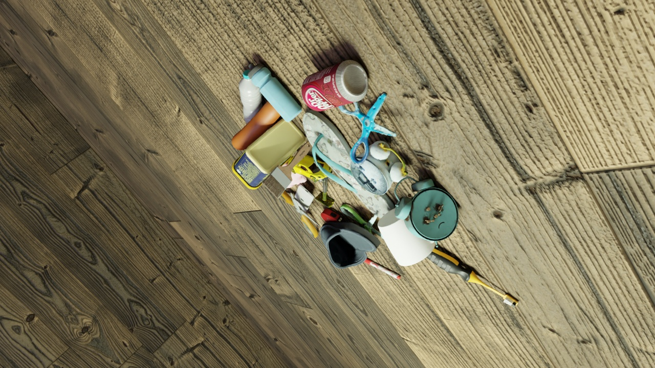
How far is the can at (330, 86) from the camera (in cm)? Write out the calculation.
Edges: (301, 94), (367, 76)
Real span ≈ 10.9 cm
Span in pixels = √((367 − 301)² + (94 − 76)²) = 68 px
Focal length ≈ 470 px
Depth = focal length × real span / span in pixels = 470 × 10.9 / 68 = 75.3 cm
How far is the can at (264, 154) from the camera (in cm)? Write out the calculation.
Edges: (240, 180), (297, 126)
Real span ≈ 16.4 cm
Span in pixels = √((297 − 240)² + (180 − 126)²) = 79 px
Depth = focal length × real span / span in pixels = 470 × 16.4 / 79 = 97.6 cm
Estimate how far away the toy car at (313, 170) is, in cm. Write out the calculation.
Edges: (299, 161), (327, 177)
Real span ≈ 6.8 cm
Span in pixels = √((327 − 299)² + (177 − 161)²) = 32 px
Depth = focal length × real span / span in pixels = 470 × 6.8 / 32 = 99.9 cm
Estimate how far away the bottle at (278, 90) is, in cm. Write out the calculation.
Edges: (253, 68), (296, 117)
Real span ≈ 12.5 cm
Span in pixels = √((296 − 253)² + (117 − 68)²) = 65 px
Depth = focal length × real span / span in pixels = 470 × 12.5 / 65 = 90.4 cm
